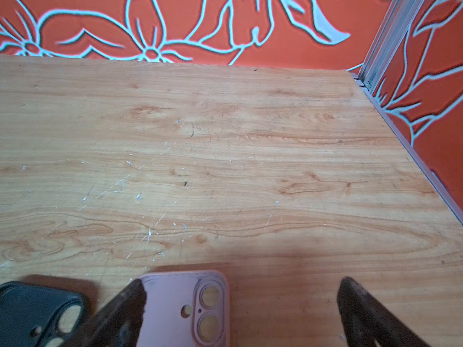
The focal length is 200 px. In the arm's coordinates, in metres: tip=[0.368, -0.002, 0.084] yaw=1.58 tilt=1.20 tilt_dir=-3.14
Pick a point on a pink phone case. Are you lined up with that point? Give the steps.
Pink phone case: pixel (173, 316)
Where the gripper would land if lowered vertically: (237, 316)
Offset right in the picture ≈ -0.045 m
Offset up in the picture ≈ -0.001 m
Picture right, in the arm's axes = (cos(yaw), sin(yaw)) = (cos(1.58), sin(1.58)) = (-0.009, 1.000)
Picture up, in the arm's axes = (-sin(yaw), cos(yaw)) = (-1.000, -0.009)
Move = offset right × picture right + offset up × picture up = -0.045 × (-0.009, 1.000) + (-0.001) × (-1.000, -0.009) = (0.001, -0.045) m
Goal = tip + move = (0.368, -0.002) + (0.001, -0.045) = (0.369, -0.047) m
Length of the move = √(0.001² + (-0.045)²) = 0.045 m
Lined up (within 0.02 m)? 0.045 ≥ 0.02, so no
